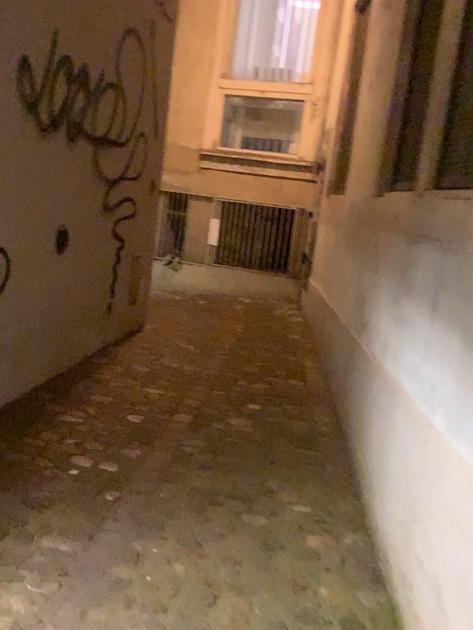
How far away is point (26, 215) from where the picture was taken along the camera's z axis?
3418 millimetres

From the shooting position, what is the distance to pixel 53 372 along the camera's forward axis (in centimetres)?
395

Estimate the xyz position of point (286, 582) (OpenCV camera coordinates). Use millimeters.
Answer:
(148, 782, 2437)

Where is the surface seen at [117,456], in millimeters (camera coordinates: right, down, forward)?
(-458, 541, 3200)

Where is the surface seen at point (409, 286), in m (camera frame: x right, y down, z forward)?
(0.59, -0.10, 2.88)

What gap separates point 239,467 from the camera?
10.7 feet

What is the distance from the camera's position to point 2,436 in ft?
10.5

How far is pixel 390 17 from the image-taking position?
4.37 meters

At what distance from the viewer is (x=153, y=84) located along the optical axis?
459 cm

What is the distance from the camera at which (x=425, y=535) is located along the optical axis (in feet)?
7.19

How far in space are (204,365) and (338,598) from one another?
2.27m

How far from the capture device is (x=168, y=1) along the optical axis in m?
4.63

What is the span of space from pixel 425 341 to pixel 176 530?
99 centimetres

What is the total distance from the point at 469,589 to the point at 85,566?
1113 millimetres

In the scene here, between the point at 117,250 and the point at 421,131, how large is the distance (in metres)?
1.93

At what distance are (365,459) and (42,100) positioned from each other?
6.30 ft

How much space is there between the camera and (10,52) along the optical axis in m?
3.08
